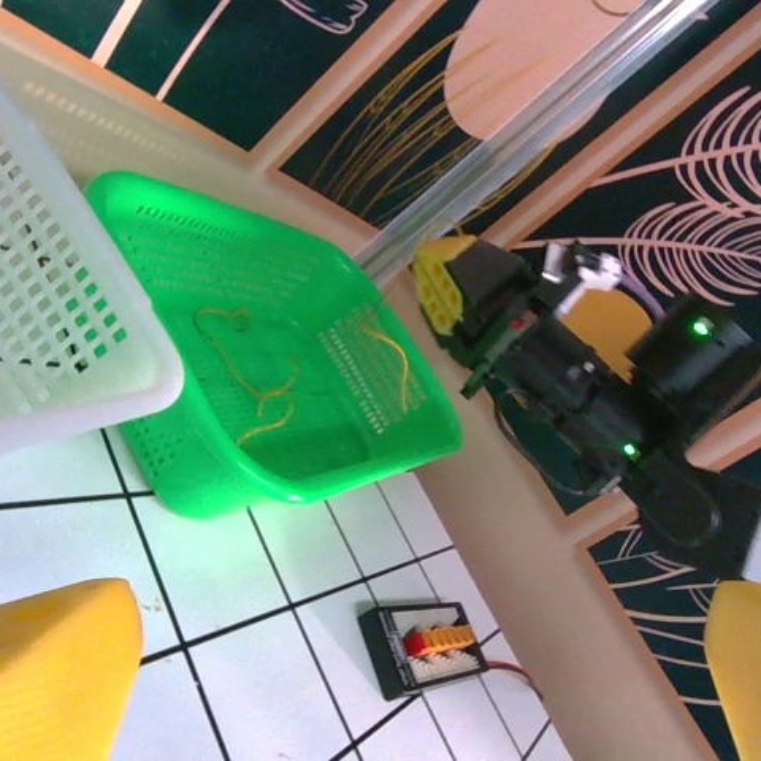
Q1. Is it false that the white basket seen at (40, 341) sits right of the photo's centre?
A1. yes

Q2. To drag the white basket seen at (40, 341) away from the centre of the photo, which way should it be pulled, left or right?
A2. left

